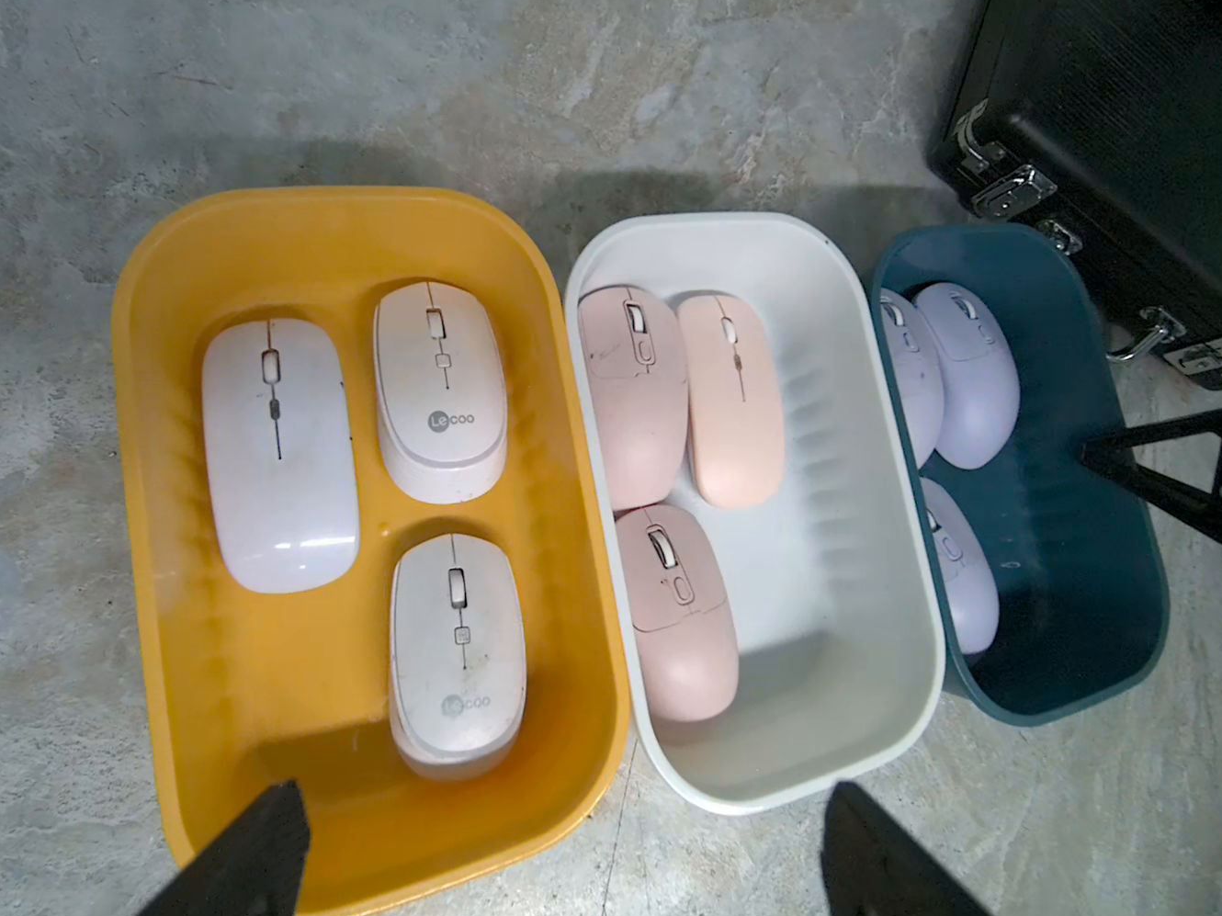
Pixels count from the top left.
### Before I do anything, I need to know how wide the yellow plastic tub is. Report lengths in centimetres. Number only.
16.5

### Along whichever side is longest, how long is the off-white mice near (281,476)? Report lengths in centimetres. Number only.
11.0

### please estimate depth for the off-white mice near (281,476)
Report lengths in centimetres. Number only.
25.5

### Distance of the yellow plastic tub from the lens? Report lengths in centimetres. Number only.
26.4

